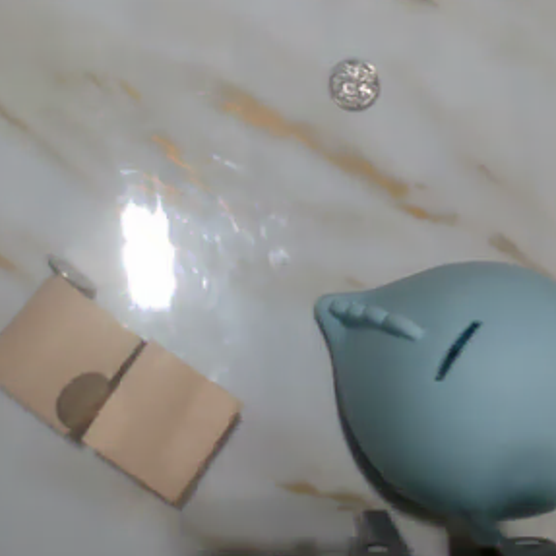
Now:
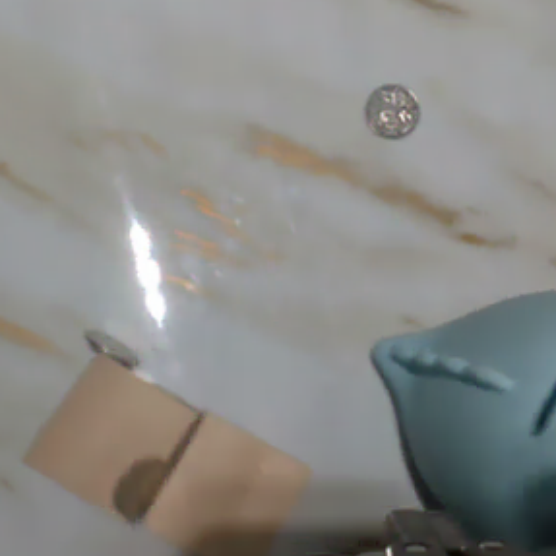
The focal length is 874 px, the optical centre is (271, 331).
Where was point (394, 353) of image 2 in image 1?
[332, 307]
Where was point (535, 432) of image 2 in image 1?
[439, 378]
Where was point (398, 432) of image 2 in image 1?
[330, 383]
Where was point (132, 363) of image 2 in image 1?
[89, 291]
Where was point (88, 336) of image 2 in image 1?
[49, 260]
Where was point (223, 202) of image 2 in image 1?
[191, 152]
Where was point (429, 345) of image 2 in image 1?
[361, 300]
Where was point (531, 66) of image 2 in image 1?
[492, 58]
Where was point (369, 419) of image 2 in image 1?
[305, 367]
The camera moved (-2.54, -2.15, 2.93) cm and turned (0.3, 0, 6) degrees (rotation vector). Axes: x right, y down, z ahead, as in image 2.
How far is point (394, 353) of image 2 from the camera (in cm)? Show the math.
In image 1: (332, 307)
Lens distortion: small
Without the rotation = (332, 307) rotated by (-0.3, 0, -6) degrees = (329, 305)
Shift in x = 329 - 394 = -65 px
Pixels from centre = 329 - 271 = 58 px
Depth = (focal length · move right - pixels from centre · move ahead) / shift = (874 · (-2.54) - 58 · 2.93) / (-65) = (-2219.96 - 169.94) / (-65) = -2389.9 / (-65) = 36.8 cm
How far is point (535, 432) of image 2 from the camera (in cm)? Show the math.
In image 1: (439, 378)
Lens distortion: small
Without the rotation = (439, 378) rotated by (-0.3, 0, -6) degrees = (443, 365)
Shift in x = 443 - 535 = -92 px
Pixels from centre = 443 - 271 = 172 px
Depth = (focal length · move right - pixels from centre · move ahead) / shift = (874 · (-2.54) - 172 · 2.93) / (-92) = (-2219.96 - 503.96) / (-92) = -2723.92 / (-92) = 29.6 cm
